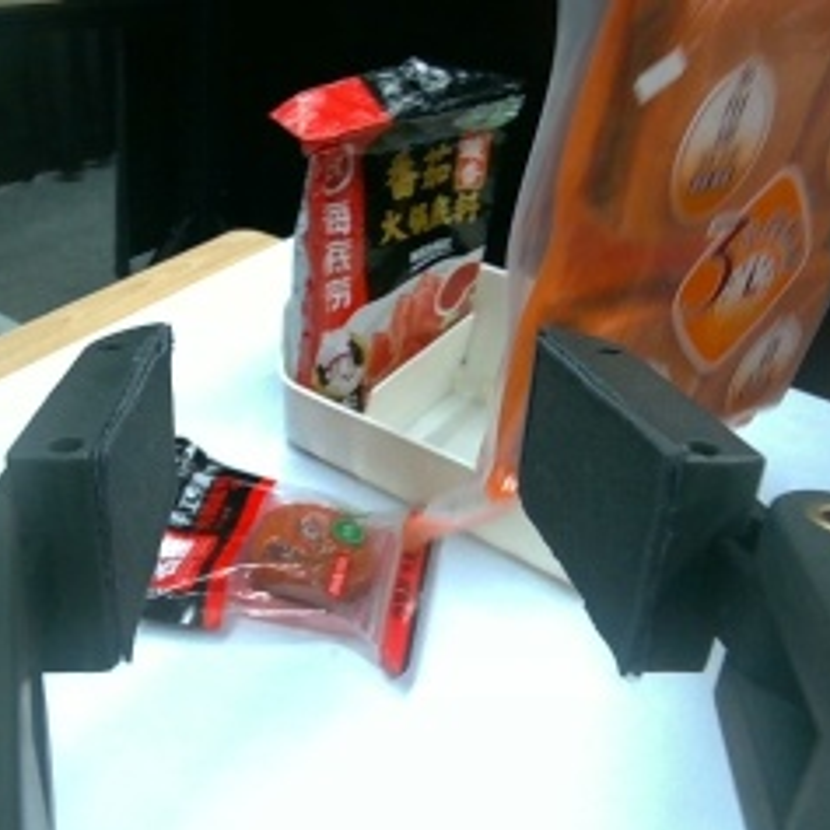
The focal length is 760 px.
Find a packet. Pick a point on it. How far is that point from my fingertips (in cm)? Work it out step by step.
Where the fingertips would meet: at (338, 388), depth ≈ 10.8 cm
Packet: at (393, 131), depth ≈ 37.5 cm
Ahead = object depth - fingertip depth = 37.5 - 10.8 = 26.7 cm
Right of the fingertips ≈ 3.9 cm
Down from the fingertips ≈ -13.9 cm
Straight-line distance = sqrt(ahead^2 + right^2 + down^2) = sqrt(26.7^2 + 3.9^2 + (-13.9)^2) = 30.4 cm
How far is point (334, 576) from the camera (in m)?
0.35
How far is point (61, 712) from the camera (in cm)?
30.9
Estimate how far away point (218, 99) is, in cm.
150.2
